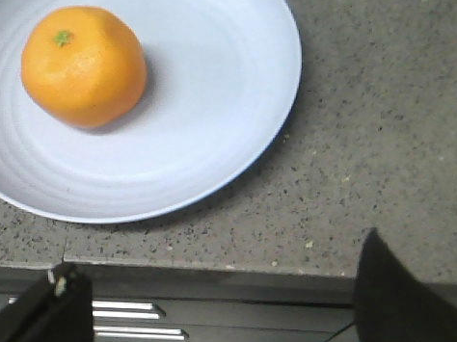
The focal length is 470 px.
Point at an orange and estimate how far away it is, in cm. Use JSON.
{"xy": [83, 67], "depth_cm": 26.5}
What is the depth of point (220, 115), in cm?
30.8
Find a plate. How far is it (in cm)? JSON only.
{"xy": [211, 22], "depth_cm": 34.1}
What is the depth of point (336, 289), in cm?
28.6
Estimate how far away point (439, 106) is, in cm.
30.3
